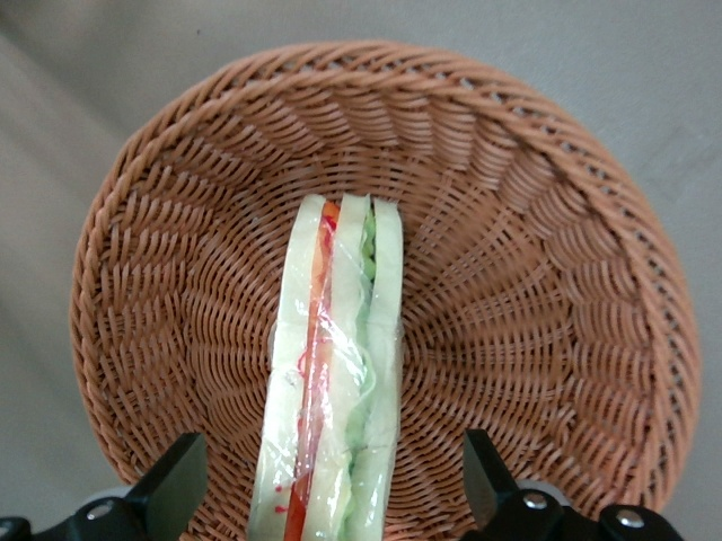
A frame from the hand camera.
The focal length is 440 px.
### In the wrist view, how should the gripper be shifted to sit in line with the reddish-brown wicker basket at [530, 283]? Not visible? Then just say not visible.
Right 96mm / up 39mm

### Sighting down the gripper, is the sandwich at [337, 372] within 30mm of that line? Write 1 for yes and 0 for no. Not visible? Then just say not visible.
1

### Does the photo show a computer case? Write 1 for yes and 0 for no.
0

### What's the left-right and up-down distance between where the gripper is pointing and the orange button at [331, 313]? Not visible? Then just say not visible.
not visible

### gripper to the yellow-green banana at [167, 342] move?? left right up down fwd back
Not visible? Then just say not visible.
not visible

